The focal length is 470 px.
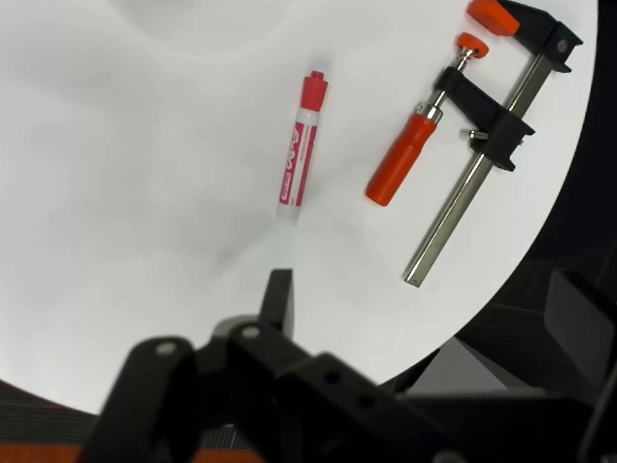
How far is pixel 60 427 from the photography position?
1.223m

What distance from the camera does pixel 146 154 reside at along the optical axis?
351mm

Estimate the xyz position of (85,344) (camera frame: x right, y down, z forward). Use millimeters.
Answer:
(-178, 90, 386)

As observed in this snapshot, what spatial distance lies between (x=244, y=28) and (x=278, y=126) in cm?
7.3

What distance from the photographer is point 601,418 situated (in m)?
0.076

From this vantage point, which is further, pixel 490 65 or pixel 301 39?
pixel 490 65

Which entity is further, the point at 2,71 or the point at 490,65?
the point at 490,65

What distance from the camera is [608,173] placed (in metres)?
0.797

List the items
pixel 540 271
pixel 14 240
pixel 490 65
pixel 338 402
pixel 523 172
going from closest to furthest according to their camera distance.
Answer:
1. pixel 338 402
2. pixel 14 240
3. pixel 490 65
4. pixel 523 172
5. pixel 540 271

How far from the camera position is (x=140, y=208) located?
36.2 cm

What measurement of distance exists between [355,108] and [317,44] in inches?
2.29

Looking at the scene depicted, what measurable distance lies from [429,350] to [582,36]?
329 mm

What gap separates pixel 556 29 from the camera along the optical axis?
1.267 feet

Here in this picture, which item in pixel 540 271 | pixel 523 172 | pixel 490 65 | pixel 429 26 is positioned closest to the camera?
pixel 429 26

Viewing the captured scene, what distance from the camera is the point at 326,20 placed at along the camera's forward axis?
353 millimetres

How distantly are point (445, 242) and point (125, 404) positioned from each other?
0.383 metres

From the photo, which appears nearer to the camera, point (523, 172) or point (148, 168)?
point (148, 168)

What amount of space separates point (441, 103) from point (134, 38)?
0.782ft

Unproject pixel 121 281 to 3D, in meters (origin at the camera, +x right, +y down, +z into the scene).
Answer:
(-0.147, 0.040, 0.377)

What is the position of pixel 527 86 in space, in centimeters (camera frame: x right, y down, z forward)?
(19.3, -12.8, 40.7)

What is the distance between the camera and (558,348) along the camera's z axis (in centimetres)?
146.2

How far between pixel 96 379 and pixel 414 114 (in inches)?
13.48

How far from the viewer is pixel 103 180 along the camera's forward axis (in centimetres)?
34.9
